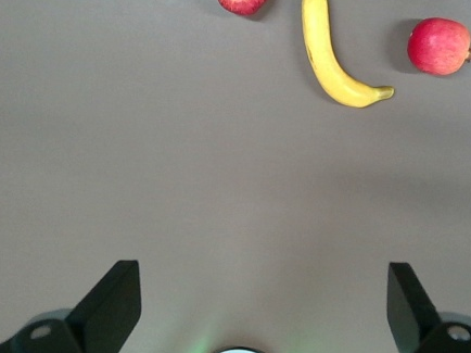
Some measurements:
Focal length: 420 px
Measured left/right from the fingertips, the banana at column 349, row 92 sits 4 inches to the right.
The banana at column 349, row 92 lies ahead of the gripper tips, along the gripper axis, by 17 inches.
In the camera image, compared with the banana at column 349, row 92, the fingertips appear lower.
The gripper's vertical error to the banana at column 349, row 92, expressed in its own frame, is 3 inches up.
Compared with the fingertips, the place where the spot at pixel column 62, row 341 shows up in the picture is lower.
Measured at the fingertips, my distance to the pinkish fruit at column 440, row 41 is 18 inches.
